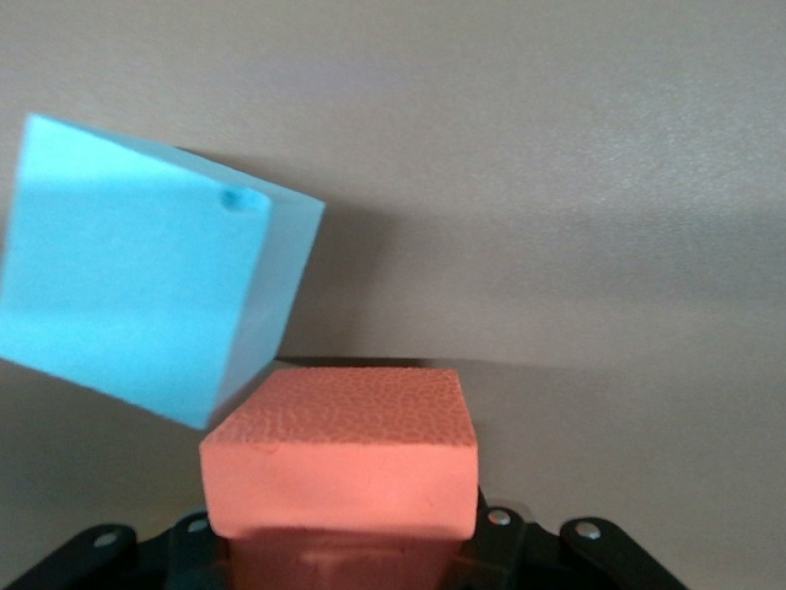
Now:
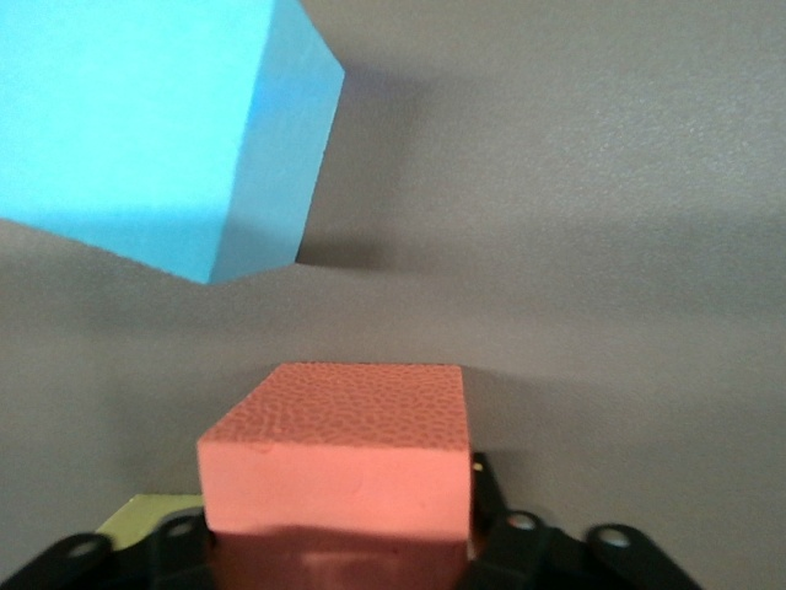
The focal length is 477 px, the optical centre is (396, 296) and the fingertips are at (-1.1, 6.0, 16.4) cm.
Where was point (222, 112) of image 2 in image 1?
[222, 303]
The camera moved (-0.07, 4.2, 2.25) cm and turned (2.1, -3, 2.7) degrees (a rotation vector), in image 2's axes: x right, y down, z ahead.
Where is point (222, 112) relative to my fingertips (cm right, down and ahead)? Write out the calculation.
In image 1: (222, 303)
Lens distortion: small
With the camera's turn undone = (222, 303) rotated by (-2.1, 3, -2.7) degrees = (250, 328)
Shift in y = 328 − 112 = 216 px
Pixels from centre = 328 − 296 = 32 px
Depth = (focal length × move down − pixels from centre × move ahead) / shift = (477 × 4.2 − 32 × 2.25) / 216 = (2003.4 − 72) / 216 = 1931.4 / 216 = 8.9 cm
Right of the camera = (x − centre x) × depth / focal length = (222 − 396) × 8.9 / 477 = -3.2 cm
Down from the camera = (y − centre y) × depth / focal length = (112 − 296) × 8.9 / 477 = -3.4 cm
Offset = (right, down, depth) − fingertips = (-3.2, -3.4, 8.9) − (-1.1, 6.0, 16.4) = (-2.1, -9.4, -7.5) cm
Would closing now pinch that exact spot? no
